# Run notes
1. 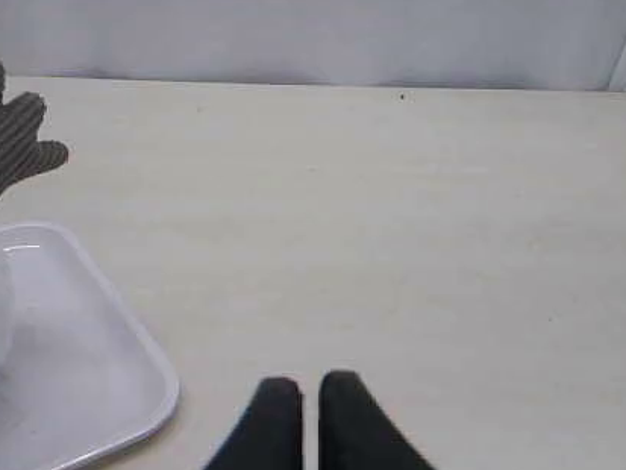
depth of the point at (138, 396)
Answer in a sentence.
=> Looking through the camera, the point at (138, 396) is about 36.0 cm away.
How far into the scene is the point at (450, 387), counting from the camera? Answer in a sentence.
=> The point at (450, 387) sits 38.3 cm from the camera.
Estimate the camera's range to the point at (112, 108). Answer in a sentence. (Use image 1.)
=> Seen from the camera, the point at (112, 108) lies at a depth of 63.5 cm.
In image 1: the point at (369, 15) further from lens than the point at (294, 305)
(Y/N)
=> Y.
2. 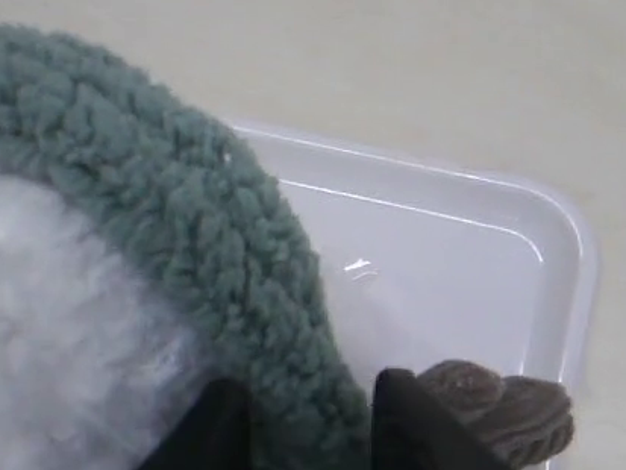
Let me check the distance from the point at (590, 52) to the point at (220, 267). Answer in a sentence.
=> The real-world distance between the point at (590, 52) and the point at (220, 267) is approximately 24.5 cm.
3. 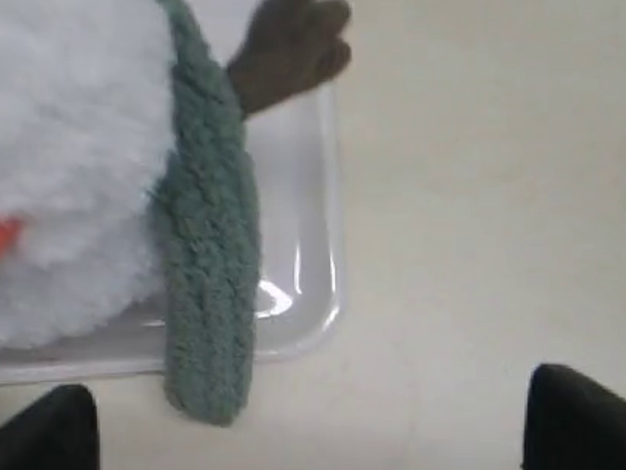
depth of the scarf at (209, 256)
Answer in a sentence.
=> The picture puts the scarf at (209, 256) at a depth of 23.6 cm.
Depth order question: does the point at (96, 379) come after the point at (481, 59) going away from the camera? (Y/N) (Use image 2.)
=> N.
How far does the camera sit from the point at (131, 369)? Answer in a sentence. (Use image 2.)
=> The picture puts the point at (131, 369) at a depth of 11.0 cm.
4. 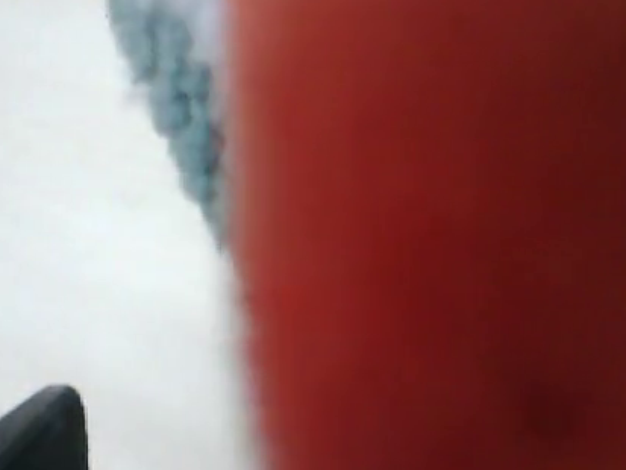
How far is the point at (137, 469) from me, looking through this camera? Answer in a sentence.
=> The point at (137, 469) lies at roughly 24.2 cm from the camera.
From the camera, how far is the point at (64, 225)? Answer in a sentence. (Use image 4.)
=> Measured from the camera, the point at (64, 225) is 26.6 cm away.
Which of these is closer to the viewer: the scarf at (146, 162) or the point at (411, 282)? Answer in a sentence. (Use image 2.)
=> Of the scarf at (146, 162) and the point at (411, 282), the camera is closer to the scarf at (146, 162).
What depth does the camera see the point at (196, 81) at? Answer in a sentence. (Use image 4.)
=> Seen from the camera, the point at (196, 81) lies at a depth of 23.3 cm.
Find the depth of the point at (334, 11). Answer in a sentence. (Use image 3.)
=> The point at (334, 11) is at a depth of 22.0 cm.
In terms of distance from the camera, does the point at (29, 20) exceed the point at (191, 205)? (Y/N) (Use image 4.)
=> Y.
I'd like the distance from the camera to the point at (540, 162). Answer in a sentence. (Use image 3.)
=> The picture puts the point at (540, 162) at a depth of 37.1 cm.
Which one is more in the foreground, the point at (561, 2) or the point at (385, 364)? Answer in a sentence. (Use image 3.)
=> Checking the point at (561, 2) against the point at (385, 364), the one with less depth is the point at (385, 364).
